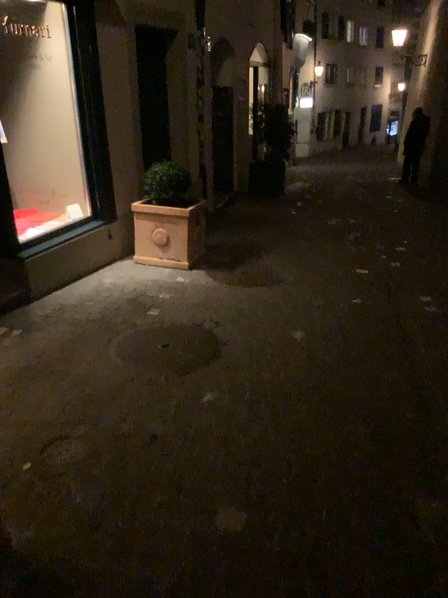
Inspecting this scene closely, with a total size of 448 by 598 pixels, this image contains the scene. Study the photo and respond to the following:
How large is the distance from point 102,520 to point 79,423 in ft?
2.09

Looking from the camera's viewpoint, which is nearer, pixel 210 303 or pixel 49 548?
pixel 49 548

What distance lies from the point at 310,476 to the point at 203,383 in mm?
861

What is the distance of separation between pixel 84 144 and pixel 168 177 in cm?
77

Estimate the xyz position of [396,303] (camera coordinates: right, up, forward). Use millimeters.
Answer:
(1332, -86, 3824)

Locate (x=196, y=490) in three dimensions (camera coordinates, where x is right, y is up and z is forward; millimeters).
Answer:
(-104, -760, 1915)

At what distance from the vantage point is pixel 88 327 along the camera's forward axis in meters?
3.31

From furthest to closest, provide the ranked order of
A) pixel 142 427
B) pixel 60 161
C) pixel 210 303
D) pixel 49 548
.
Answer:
pixel 60 161 > pixel 210 303 > pixel 142 427 > pixel 49 548

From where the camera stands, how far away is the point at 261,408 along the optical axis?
246 cm

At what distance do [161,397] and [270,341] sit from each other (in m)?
0.90

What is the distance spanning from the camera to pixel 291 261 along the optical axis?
477 centimetres

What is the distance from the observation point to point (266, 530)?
173cm

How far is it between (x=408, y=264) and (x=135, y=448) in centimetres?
355

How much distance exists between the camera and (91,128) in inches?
169

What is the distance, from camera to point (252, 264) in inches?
185

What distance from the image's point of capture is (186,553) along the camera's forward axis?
1650mm

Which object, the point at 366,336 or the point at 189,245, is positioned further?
the point at 189,245

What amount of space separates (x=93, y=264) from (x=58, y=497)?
9.25 feet

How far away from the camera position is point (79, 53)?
4.09 m

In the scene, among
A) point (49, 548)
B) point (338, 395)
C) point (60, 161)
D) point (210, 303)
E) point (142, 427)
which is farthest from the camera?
point (60, 161)

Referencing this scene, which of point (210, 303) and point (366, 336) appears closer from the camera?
point (366, 336)

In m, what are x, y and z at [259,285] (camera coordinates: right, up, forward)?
(0.30, 0.06, 4.15)

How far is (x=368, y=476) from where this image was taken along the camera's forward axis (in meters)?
2.01
